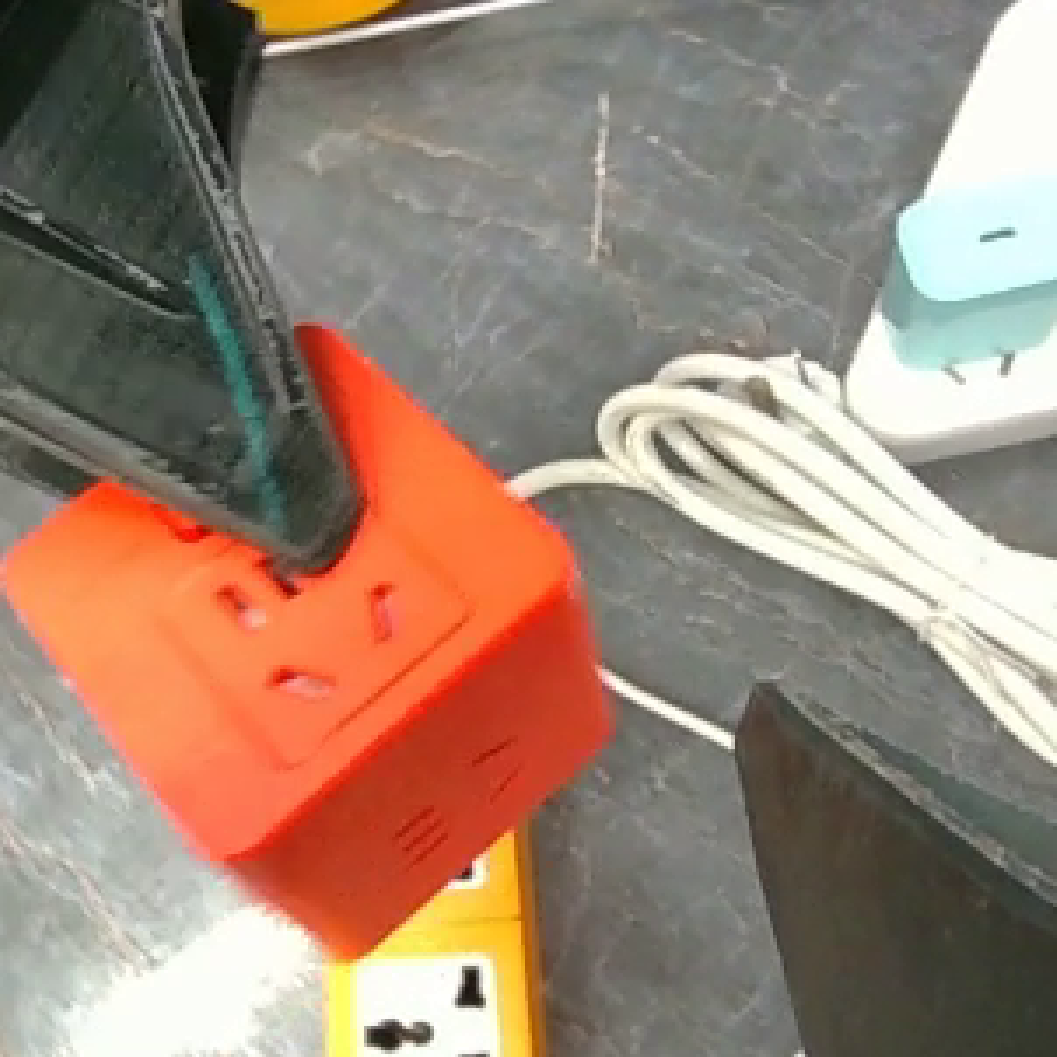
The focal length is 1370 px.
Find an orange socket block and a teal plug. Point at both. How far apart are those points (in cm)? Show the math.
Orange socket block: at (344, 733), depth ≈ 16.6 cm
Teal plug: at (988, 264), depth ≈ 31.7 cm
Gap across the image ≈ 17.0 cm
Depth gap = 31.7 − 16.6 = 15.1 cm
Distance = √(gap across the image² + depth gap²) = √(17.0² + 15.1²) = 22.7 cm
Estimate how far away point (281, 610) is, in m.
0.175
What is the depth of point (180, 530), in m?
0.184
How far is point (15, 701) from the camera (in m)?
0.419
